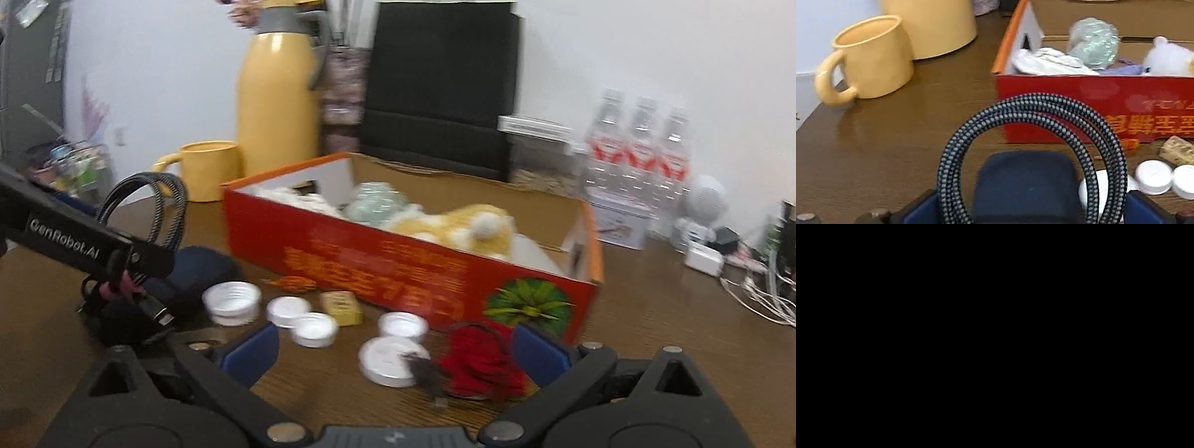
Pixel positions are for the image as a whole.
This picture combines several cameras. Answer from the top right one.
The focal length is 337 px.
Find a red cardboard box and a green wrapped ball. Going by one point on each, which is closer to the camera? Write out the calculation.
Red cardboard box: pixel (1164, 106), depth ≈ 25.8 cm
Green wrapped ball: pixel (1091, 42), depth ≈ 37.3 cm
Compare the depths: 25.8 < 37.3
Answer: red cardboard box
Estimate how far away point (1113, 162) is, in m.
0.14
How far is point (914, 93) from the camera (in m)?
0.39
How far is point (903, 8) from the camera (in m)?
0.41
